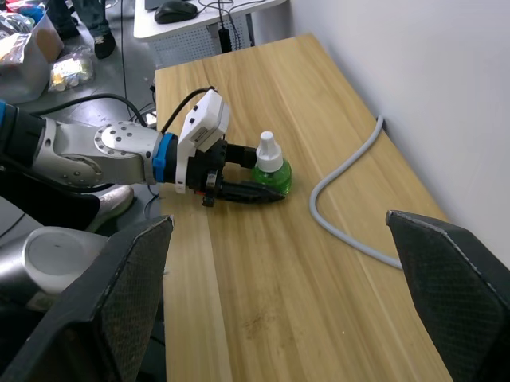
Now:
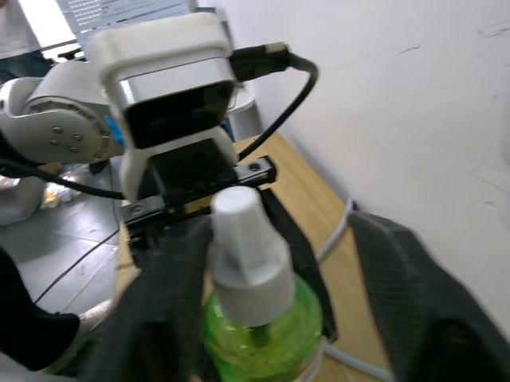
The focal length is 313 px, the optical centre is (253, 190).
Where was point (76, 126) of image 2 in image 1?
moved
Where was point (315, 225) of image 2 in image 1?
[344, 137]
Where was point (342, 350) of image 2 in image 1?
[357, 243]
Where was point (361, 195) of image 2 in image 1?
[392, 113]
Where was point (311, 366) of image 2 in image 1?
moved
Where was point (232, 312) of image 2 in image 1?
moved
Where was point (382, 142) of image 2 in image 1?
[431, 62]
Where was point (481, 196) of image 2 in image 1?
out of view
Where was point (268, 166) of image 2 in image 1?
moved
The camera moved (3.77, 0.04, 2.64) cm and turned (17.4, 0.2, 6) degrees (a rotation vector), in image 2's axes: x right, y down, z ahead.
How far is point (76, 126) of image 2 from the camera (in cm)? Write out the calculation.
In image 1: it moved, so can't triangulate
Depth by eye: about 20.3 cm
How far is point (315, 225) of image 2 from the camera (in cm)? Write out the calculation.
In image 1: (344, 137)
Lens distortion: small
Corrected for the turn = (344, 137) rotated by (-17.4, -0.2, -6) degrees = (341, 224)
Parallax in x = 341 - 315 = 26 px
Pixels from centre = 341 - 253 = 88 px
Depth = (focal length * move right - pixels from centre * move ahead) / parallax = (313 * 3.77 - 88 * 2.64) / 26 = (1180.01 - 232.32) / 26 = 947.69 / 26 = 36.4 cm
